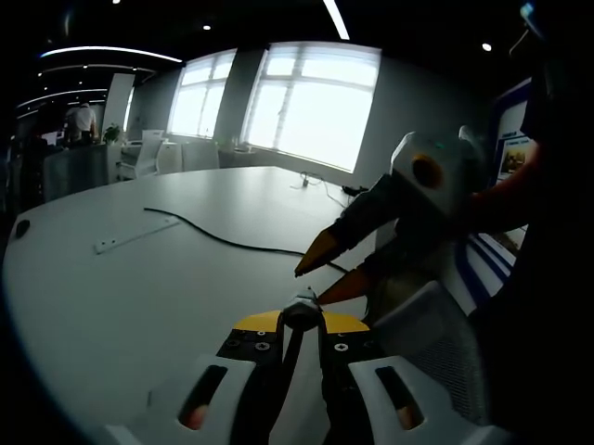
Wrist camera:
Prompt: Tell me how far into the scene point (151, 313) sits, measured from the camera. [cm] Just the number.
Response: 23.7

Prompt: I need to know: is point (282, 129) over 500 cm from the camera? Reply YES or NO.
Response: NO.

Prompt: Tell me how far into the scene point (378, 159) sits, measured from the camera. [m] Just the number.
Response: 2.074

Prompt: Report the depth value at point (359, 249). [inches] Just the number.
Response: 26.6

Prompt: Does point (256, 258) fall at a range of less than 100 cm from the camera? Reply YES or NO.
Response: YES.

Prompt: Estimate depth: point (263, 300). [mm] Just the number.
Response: 359

